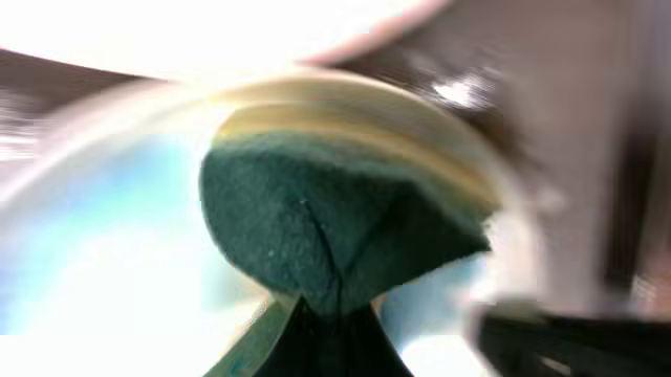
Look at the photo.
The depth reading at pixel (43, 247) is 11.1 cm.
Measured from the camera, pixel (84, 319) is 11.8 cm away.
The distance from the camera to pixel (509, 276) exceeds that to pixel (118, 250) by 4.0 cm.
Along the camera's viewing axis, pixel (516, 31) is 11.9 cm out.
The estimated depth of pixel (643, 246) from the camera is 17.7 cm.
